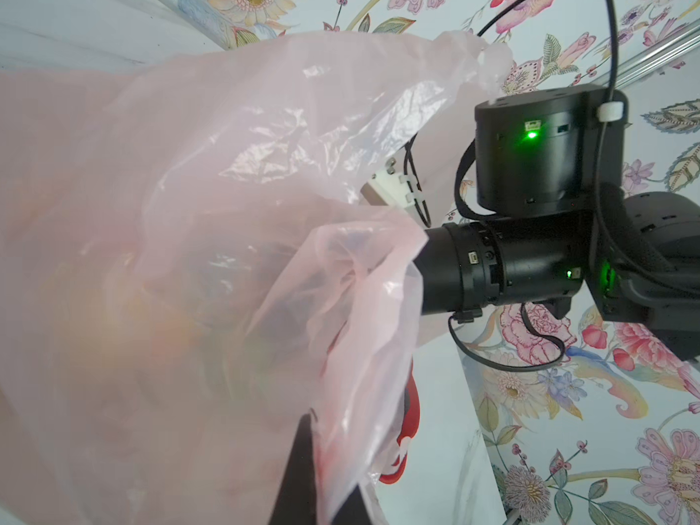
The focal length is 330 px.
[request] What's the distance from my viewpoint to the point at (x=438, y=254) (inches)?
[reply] 8.4
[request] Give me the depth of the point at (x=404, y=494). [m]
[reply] 0.464
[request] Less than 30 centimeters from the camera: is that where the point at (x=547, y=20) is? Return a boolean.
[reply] false
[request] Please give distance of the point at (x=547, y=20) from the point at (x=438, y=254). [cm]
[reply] 67.0
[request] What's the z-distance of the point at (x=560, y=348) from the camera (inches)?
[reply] 28.7
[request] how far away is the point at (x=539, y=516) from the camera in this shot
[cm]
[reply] 72.3
